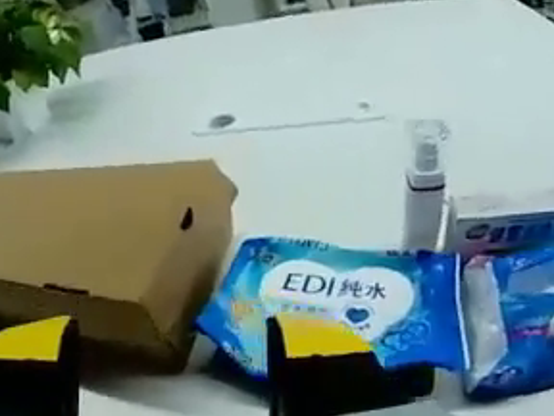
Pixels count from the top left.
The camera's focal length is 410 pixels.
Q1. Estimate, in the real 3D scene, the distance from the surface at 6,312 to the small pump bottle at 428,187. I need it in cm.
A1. 35.5

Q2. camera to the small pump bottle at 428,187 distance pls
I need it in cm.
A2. 27.8

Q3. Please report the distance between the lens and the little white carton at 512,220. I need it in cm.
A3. 26.7

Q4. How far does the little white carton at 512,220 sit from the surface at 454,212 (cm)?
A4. 4.8

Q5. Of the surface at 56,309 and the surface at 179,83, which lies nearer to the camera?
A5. surface at 56,309

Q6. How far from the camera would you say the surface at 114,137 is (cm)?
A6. 62.3

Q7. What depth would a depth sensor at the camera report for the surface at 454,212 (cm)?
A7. 28.2

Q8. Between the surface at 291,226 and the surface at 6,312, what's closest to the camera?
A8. surface at 6,312

